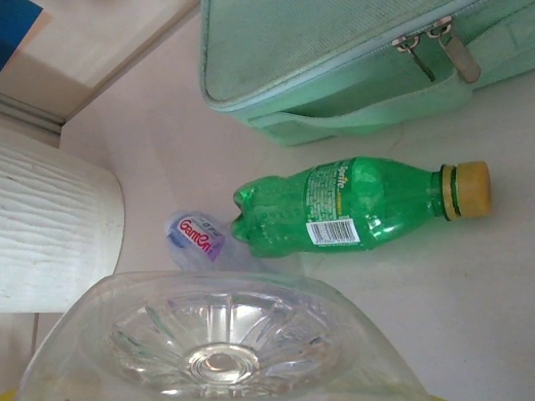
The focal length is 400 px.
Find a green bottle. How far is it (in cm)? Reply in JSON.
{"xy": [357, 203], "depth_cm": 23.5}
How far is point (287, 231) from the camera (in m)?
0.27
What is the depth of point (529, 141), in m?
0.23
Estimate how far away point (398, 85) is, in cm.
23.1
